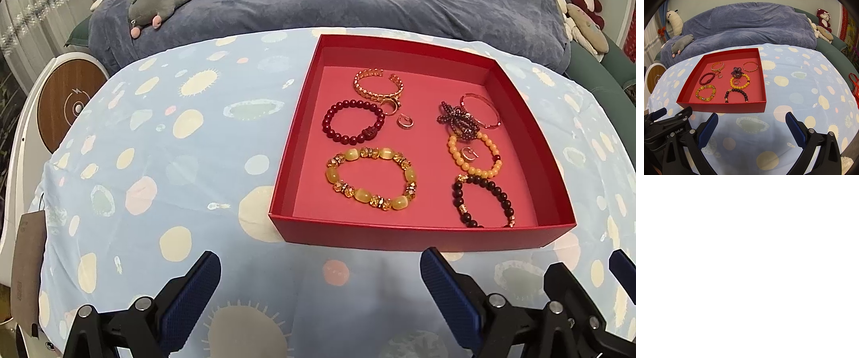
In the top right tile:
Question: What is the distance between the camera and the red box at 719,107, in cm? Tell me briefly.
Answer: The red box at 719,107 appears at a camera distance of 16.4 centimetres.

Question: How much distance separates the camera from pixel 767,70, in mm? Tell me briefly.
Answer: From the viewpoint of this photo, pixel 767,70 is 281 millimetres away.

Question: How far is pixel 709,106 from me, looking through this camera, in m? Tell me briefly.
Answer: The z-distance from the camera to pixel 709,106 is 0.161 metres.

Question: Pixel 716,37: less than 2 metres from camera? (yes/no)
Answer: Yes.

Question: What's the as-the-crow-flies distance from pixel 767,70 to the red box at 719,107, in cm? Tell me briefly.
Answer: The vector from pixel 767,70 to the red box at 719,107 has a length of 19.9 centimetres.

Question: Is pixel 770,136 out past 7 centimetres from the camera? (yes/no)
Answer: Yes.

